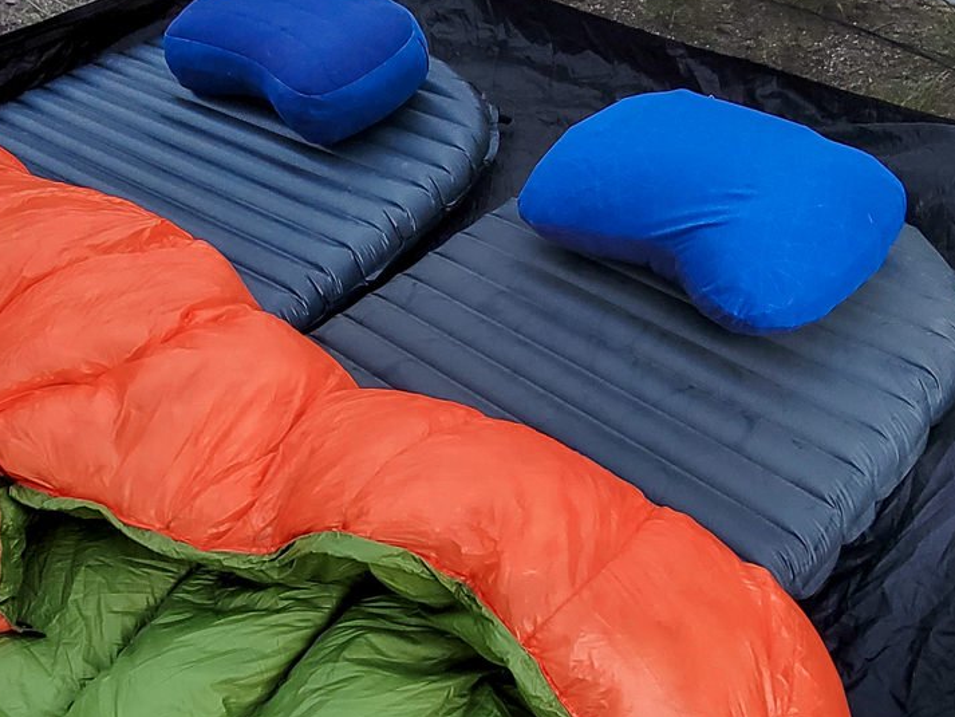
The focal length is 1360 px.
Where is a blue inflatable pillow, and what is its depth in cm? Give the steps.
Pixel: (718, 207)
Edges: (537, 166), (891, 243)
Span in the image = sqrt((891 - 537)^2 + (243 - 166)^2) = 362 px
Real span ≈ 32.6 cm
Distance = focal length * real span / span in the image = 1360 * 32.6 / 362 = 122.5 cm
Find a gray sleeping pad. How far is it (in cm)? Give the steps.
Pixel: (682, 381)
Edges: (332, 320), (923, 429)
Span in the image = sqrt((923 - 332)^2 + (429 - 320)^2) = 601 px
Real span ≈ 53.6 cm
Distance = focal length * real span / span in the image = 1360 * 53.6 / 601 = 121.3 cm
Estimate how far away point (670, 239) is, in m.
1.224
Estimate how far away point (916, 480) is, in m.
1.161
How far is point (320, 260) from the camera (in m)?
1.405
